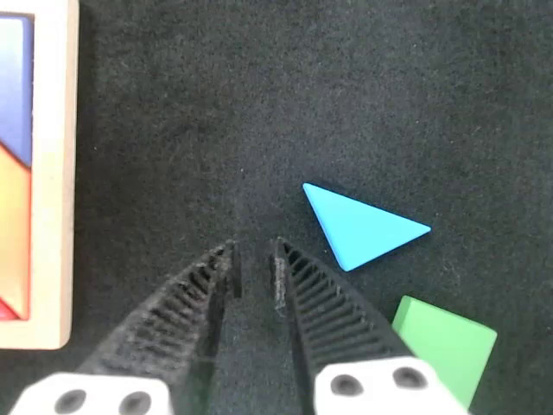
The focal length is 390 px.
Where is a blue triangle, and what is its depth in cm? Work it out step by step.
Location: (361, 233)
Opposite edges: (344, 270), (367, 205)
Size in the image = sqrt((367 - 344)**2 + (270 - 205)**2) = 69 px
True size ~ 2.4 cm
Distance from the camera = focal length * true size / size in the image = 390 * 2.4 / 69 = 13.6 cm
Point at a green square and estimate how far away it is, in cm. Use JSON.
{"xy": [454, 343], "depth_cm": 14.1}
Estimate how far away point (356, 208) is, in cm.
13.7
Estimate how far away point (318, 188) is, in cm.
13.7
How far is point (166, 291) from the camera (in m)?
0.101
